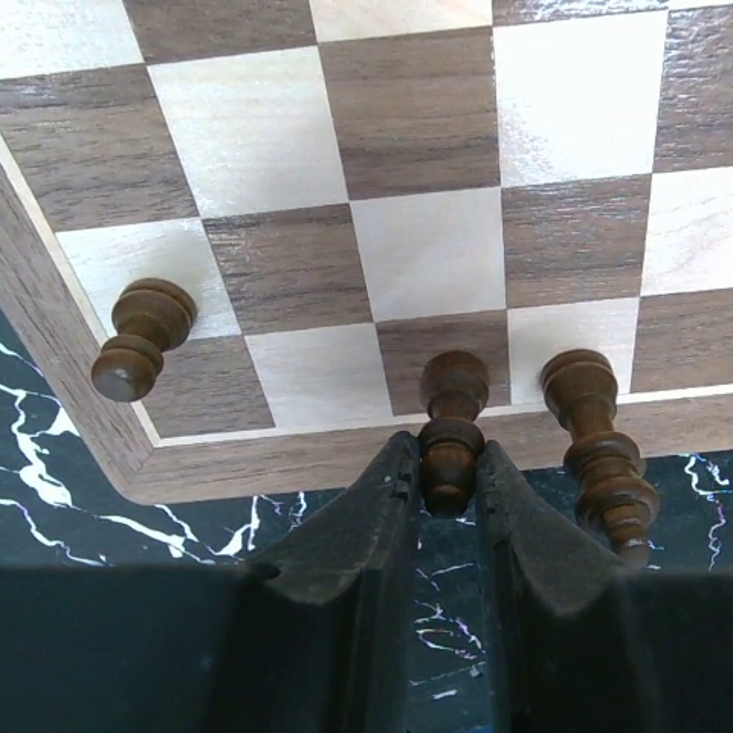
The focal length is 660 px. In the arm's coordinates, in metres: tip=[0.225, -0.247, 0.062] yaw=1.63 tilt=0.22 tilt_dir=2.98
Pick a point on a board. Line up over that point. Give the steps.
Board: at (686, 187)
Going straight down, the gripper lands at: (446, 451)
Gap right in the image ~ 0.049 m
Gap up in the image ~ 0.053 m
Image right, in the arm's axes = (cos(yaw), sin(yaw)) = (cos(1.63), sin(1.63)) = (-0.059, 0.998)
Image up, in the arm's axes = (-sin(yaw), cos(yaw)) = (-0.998, -0.059)
Move = gap right * image right + gap up * image up = 0.049 * (-0.059, 0.998) + 0.053 * (-0.998, -0.059) = (-0.056, 0.046) m
Goal = tip + move = (0.225, -0.247) + (-0.056, 0.046) = (0.169, -0.201) m
Distance to move = sqrt((-0.056)**2 + 0.046**2) = 0.072 m
Lined up already (within 0.02 m)? 0.072 >= 0.02, so no
